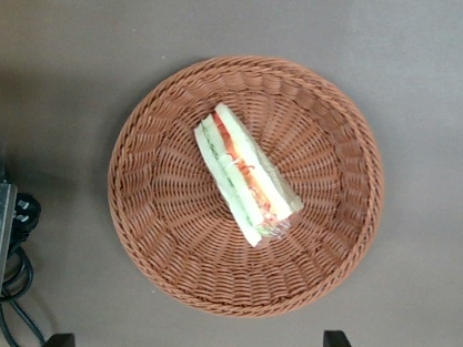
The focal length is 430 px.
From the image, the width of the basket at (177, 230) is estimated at 291 mm.
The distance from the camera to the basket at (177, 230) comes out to 516 mm.
